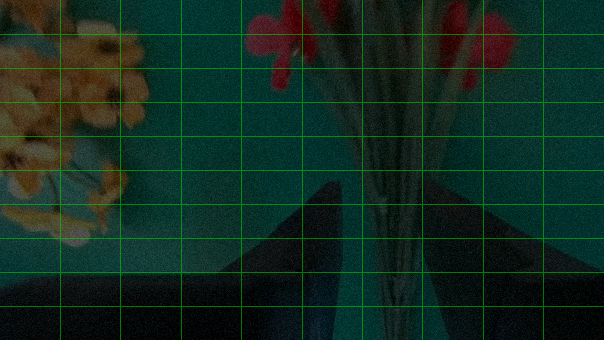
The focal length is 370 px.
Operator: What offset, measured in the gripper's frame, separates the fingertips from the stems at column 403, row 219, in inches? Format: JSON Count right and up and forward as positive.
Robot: {"right_in": 0.6, "up_in": -1.1, "forward_in": 1.2}
